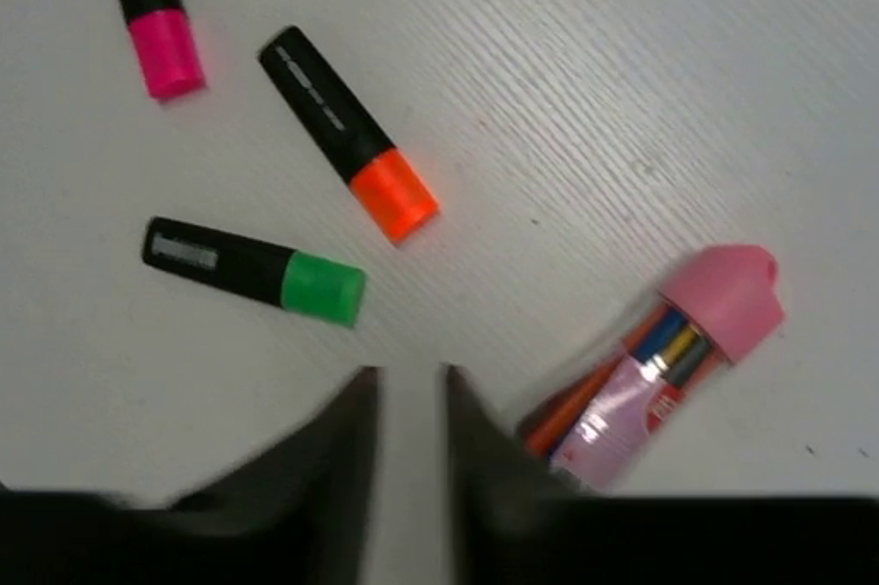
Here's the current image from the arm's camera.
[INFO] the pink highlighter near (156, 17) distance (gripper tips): 23.7 cm
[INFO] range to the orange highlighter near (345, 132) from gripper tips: 17.0 cm
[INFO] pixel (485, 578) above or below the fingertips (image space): below
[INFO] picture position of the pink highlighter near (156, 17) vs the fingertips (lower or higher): higher
